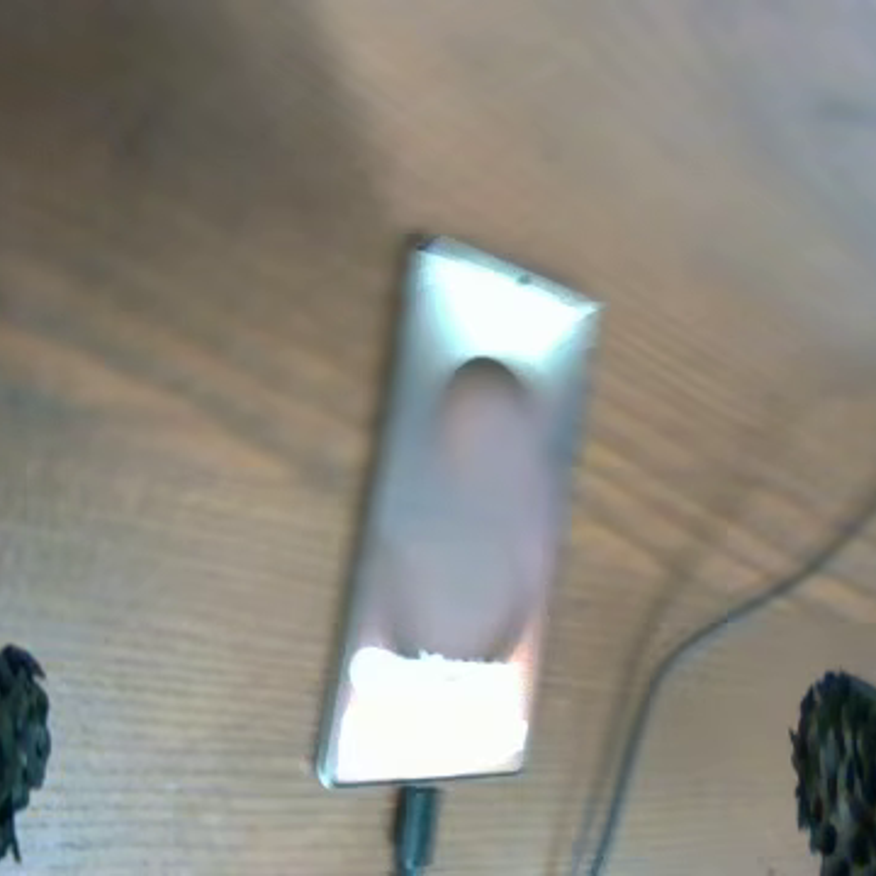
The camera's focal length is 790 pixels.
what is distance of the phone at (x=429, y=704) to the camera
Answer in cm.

Around 24.2 cm.

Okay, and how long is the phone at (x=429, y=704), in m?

Around 0.169 m long.

